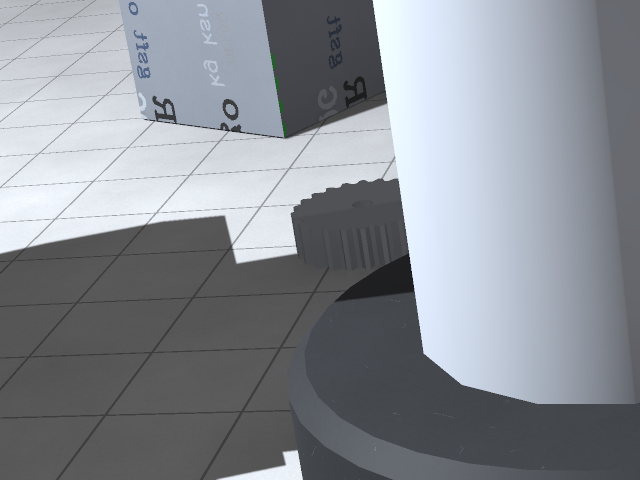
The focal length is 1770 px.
what depth is the gear located at (351, 226) at
(in centimetres)
Answer:
46.9 cm
In terms of distance to the camera, which is greater: the surface at (12, 469) or the surface at (430, 351)?
Answer:
the surface at (12, 469)
Quick one: the surface at (337, 430) nearer the lens than the surface at (176, 12)?
Answer:
yep
Camera-to-surface at (437, 71) range (centimetres)?
Answer:
29.3 cm
how far away is the surface at (266, 80) from the camera in this shot
(in centimetres)
Answer:
58.4 cm
does the camera sit more than 18 cm from the surface at (523, 22)
Answer:
yep
